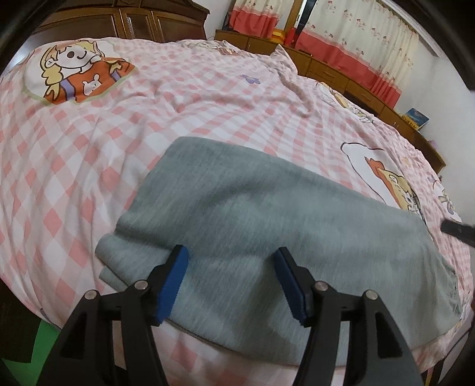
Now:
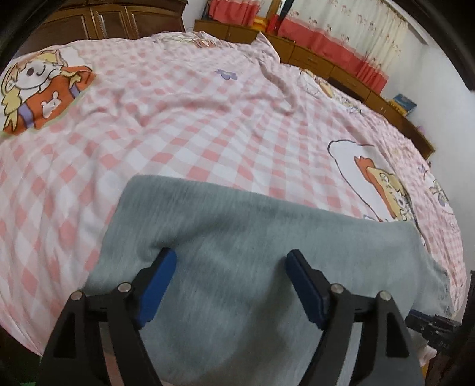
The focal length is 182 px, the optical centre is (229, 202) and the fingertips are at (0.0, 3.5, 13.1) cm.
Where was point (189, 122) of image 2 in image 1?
[221, 112]
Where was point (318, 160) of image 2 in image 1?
[332, 154]
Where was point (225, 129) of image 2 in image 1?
[251, 121]
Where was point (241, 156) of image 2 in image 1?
[266, 141]
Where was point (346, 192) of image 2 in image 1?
[357, 181]
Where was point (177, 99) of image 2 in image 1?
[209, 93]
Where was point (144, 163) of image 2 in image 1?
[186, 132]
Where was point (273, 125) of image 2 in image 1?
[292, 124]
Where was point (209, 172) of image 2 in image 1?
[243, 145]
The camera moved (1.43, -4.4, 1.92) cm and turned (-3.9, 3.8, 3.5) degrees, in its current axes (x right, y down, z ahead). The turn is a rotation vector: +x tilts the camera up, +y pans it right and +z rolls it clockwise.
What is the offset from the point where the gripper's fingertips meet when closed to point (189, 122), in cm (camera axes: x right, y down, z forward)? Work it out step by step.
Same point in image 1: (221, 112)
Lens distortion: too large to triangulate
Depth ≈ 21.2 cm
Right of the camera ≈ -5.1 cm
Down from the camera ≈ -10.2 cm
From the fingertips = (right, down, depth) - fingertips = (-5.1, -10.2, 21.2) - (0.0, 3.5, 13.1) = (-5.1, -13.7, 8.1) cm
Is that point where the fingertips would close? no
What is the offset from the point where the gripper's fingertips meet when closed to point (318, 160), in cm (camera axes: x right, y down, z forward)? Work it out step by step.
Same point in image 1: (332, 154)
Lens distortion: too large to triangulate
Depth ≈ 24.7 cm
Right of the camera ≈ 13.5 cm
Down from the camera ≈ -6.4 cm
From the fingertips = (right, down, depth) - fingertips = (13.5, -6.4, 24.7) - (0.0, 3.5, 13.1) = (13.5, -9.9, 11.6) cm
Is that point where the fingertips would close? no
